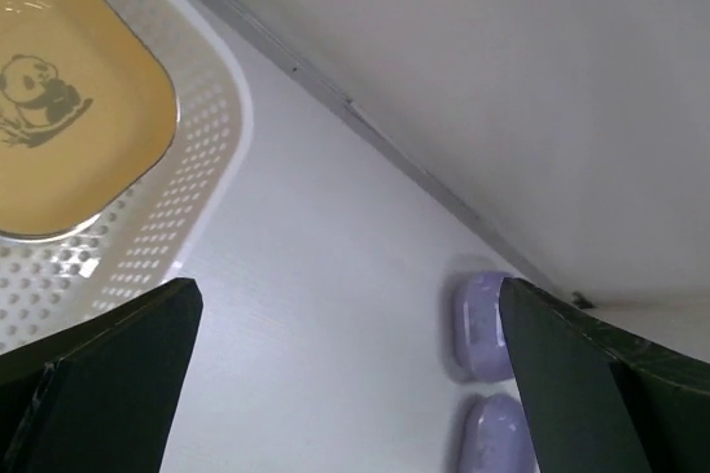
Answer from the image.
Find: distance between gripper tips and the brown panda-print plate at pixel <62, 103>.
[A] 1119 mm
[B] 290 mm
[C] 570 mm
B
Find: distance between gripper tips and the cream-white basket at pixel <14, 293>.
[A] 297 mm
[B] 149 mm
A
